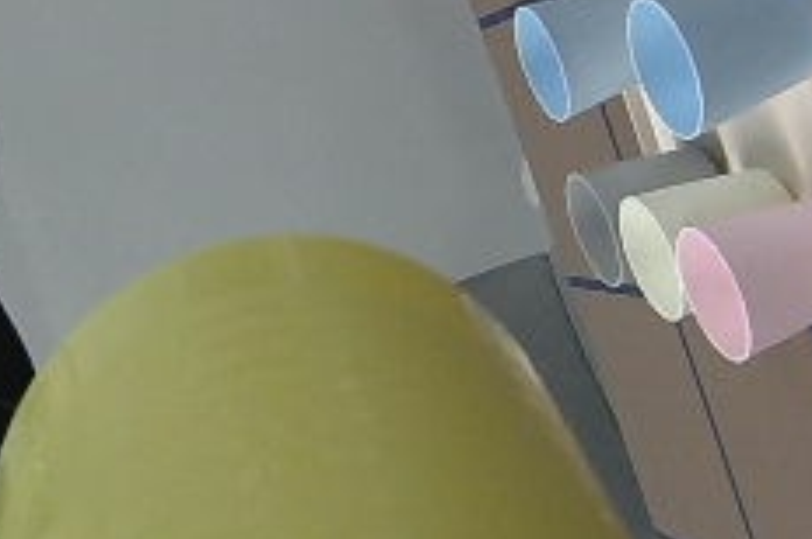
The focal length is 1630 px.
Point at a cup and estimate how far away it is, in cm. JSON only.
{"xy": [768, 274], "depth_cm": 85.2}
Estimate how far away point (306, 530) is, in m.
0.126
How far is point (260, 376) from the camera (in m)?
0.149
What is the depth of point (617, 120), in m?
1.169
